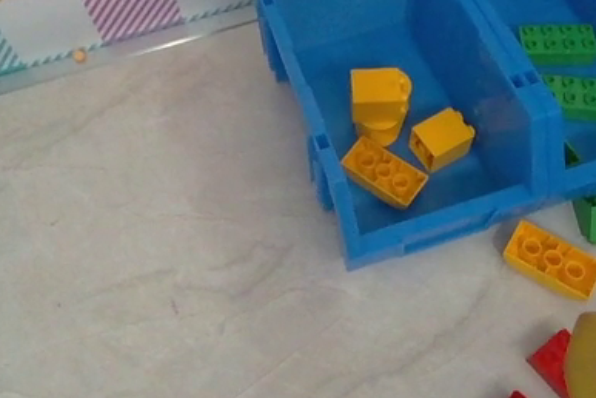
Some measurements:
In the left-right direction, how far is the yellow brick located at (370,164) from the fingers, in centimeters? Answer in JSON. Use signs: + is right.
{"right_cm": 9}
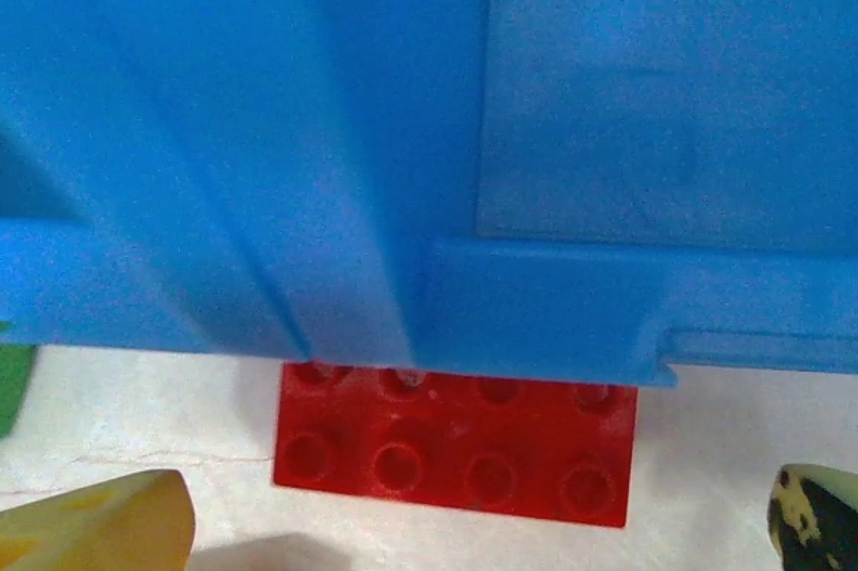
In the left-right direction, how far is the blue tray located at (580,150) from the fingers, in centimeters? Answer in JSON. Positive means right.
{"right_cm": 2}
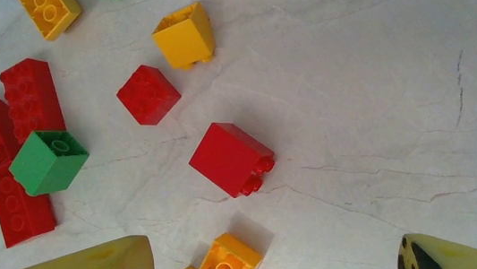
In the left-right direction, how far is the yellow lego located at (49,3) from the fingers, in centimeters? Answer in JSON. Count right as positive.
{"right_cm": -18}
